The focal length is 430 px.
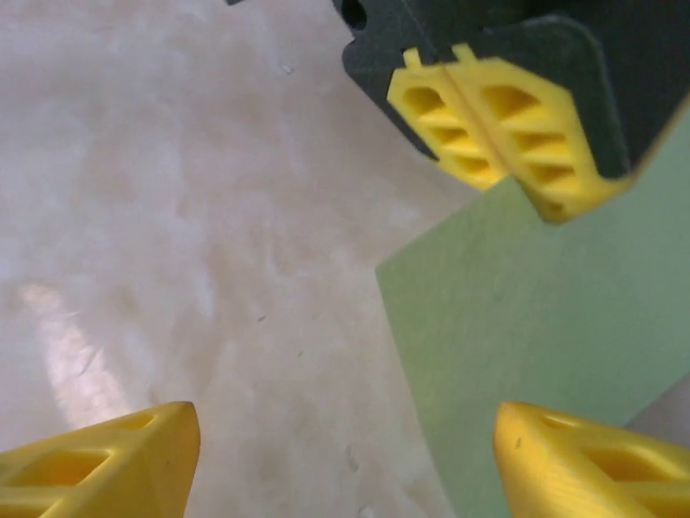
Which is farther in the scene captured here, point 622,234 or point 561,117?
point 622,234

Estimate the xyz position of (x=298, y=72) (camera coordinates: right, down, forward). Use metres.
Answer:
(-0.018, -0.072, 0.158)

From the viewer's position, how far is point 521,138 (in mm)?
80

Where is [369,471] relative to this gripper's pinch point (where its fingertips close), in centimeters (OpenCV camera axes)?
(0.7, 2.7, 3.3)

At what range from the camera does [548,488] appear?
2.83 inches

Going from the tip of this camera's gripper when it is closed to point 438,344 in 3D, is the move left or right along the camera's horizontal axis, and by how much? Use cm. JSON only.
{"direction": "right", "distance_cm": 2.1}

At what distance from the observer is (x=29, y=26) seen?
0.151 metres

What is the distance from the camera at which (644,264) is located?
123 mm

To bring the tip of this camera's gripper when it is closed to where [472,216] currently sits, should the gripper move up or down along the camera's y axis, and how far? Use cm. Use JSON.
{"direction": "up", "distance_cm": 4.6}

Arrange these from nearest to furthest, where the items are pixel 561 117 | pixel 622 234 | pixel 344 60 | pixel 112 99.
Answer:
pixel 561 117 < pixel 344 60 < pixel 622 234 < pixel 112 99

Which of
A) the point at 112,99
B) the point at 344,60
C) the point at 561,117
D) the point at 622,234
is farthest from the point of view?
the point at 112,99

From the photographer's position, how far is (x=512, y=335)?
10.7 centimetres

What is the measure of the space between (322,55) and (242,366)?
0.118 m

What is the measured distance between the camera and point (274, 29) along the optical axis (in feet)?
0.532

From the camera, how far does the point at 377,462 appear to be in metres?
0.127

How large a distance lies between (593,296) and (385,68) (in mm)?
85

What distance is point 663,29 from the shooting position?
0.202ft

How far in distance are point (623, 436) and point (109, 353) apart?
0.131 meters

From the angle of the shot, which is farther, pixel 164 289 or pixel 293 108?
pixel 293 108

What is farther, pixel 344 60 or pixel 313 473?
pixel 313 473

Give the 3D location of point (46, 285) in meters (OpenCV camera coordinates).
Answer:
(-0.092, 0.007, 0.129)

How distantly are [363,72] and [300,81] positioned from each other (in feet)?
0.255

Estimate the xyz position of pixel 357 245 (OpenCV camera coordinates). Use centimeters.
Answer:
(0.4, -0.6, 14.4)

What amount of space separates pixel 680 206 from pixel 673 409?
0.224 ft

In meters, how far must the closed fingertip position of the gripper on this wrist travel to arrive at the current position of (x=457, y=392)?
0.029

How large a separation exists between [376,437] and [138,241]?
0.097 m

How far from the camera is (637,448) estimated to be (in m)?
0.070
